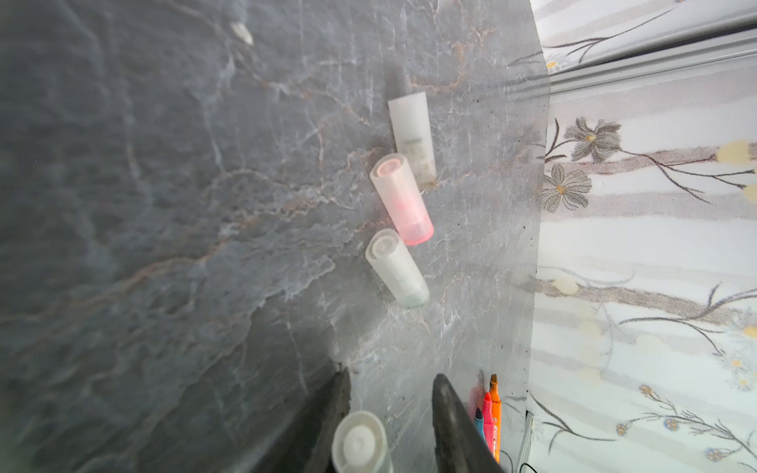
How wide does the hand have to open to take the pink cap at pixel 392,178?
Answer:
0.6 inches.
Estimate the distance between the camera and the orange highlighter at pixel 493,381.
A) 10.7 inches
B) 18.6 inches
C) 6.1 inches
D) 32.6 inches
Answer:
A) 10.7 inches
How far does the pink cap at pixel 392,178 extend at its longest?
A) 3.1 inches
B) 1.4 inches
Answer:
B) 1.4 inches
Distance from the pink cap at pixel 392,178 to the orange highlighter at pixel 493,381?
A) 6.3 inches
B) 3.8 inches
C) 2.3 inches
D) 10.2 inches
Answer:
D) 10.2 inches
